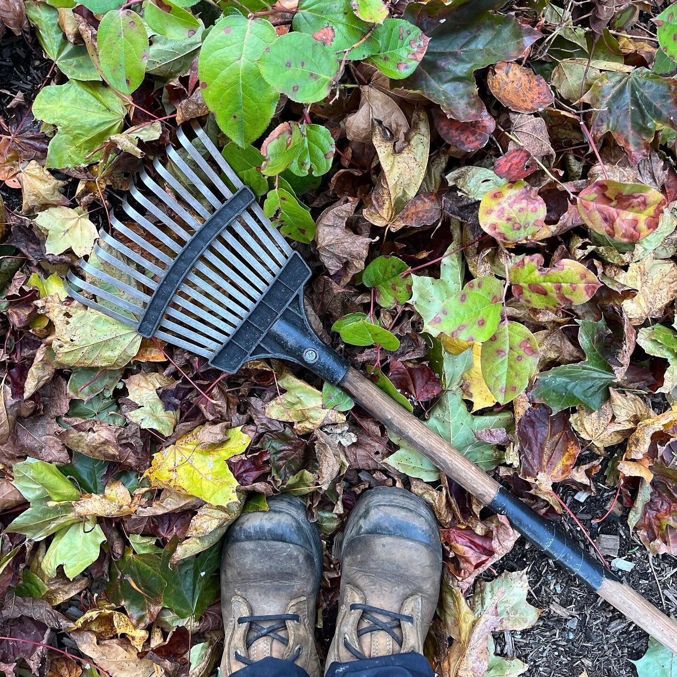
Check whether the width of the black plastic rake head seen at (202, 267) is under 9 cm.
no
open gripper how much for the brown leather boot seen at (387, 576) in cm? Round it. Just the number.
12
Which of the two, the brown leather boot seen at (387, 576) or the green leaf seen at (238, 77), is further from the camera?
brown leather boot
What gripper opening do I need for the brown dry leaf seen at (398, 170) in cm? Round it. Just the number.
5
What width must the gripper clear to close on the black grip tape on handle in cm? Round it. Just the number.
3
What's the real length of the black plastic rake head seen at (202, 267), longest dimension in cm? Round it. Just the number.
32
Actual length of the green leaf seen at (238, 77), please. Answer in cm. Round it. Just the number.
12
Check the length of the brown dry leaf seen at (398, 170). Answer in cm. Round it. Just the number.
14
